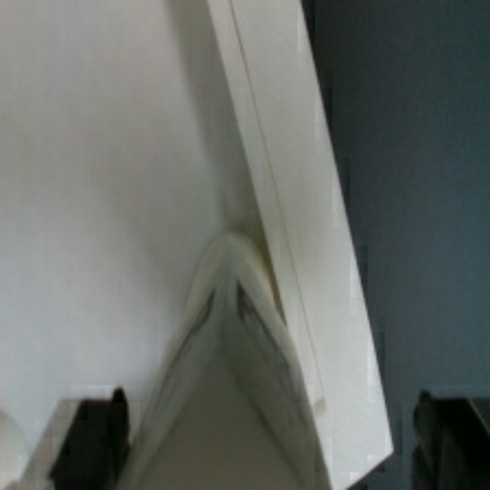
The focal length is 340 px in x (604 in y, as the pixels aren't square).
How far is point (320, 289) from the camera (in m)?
0.120
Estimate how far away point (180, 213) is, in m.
0.139
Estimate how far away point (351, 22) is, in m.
0.138
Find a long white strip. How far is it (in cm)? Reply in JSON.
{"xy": [263, 49], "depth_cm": 11.0}
